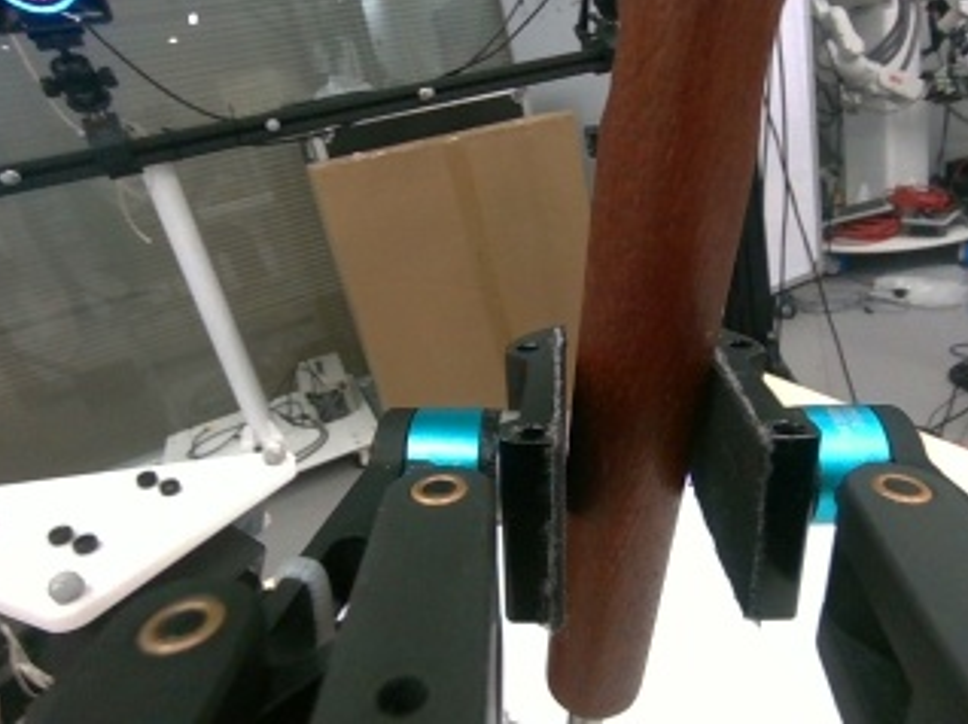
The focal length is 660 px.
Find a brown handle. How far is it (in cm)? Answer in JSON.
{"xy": [683, 111], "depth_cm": 7.6}
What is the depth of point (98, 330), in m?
2.343
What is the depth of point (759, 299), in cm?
148.4
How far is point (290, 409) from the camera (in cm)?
238.5
